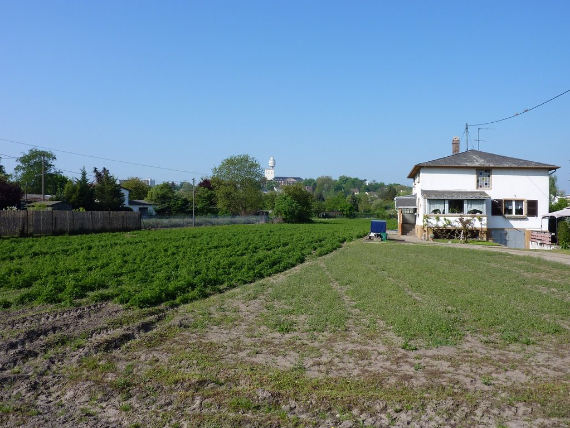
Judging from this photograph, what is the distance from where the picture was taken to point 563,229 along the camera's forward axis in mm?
26621

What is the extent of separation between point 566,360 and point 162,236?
93.7 ft

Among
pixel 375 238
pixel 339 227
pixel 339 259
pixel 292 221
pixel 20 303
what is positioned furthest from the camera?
pixel 292 221

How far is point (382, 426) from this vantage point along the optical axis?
4.64 metres

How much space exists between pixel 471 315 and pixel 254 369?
531cm

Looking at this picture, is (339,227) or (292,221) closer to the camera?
(339,227)

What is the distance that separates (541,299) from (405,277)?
4.23 m

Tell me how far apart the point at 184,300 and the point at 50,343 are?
12.9ft

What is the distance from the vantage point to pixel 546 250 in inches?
1046

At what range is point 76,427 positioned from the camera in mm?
4623

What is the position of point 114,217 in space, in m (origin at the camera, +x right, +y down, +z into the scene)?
(-15.56, 0.36, 39.05)

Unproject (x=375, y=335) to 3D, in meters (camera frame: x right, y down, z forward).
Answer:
(1.66, 2.23, 7.84)

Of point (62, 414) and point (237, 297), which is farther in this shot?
point (237, 297)

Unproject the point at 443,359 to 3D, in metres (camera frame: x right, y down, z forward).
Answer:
(2.46, 2.24, 6.62)

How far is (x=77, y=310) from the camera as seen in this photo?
958 cm

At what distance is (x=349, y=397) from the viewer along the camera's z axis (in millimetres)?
5262

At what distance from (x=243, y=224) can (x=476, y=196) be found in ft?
116

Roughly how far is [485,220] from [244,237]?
18373 millimetres

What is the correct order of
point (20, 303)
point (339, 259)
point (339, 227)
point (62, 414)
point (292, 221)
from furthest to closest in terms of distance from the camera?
point (292, 221), point (339, 227), point (339, 259), point (20, 303), point (62, 414)

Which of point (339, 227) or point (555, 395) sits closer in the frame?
point (555, 395)

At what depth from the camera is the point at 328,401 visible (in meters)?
5.16

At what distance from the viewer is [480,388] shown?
5.57 metres

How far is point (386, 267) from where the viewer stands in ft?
54.7
